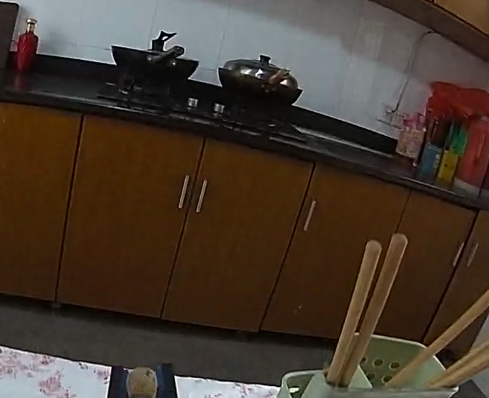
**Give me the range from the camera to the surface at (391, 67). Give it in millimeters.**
The depth is 2062 millimeters.

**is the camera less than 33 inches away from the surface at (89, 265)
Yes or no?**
No

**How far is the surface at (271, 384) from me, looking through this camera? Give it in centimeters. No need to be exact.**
That's 147 centimeters.

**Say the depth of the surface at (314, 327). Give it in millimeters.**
About 1712 millimeters.

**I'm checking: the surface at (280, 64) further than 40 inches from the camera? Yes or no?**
Yes

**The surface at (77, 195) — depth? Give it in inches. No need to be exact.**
Roughly 53 inches from the viewpoint.

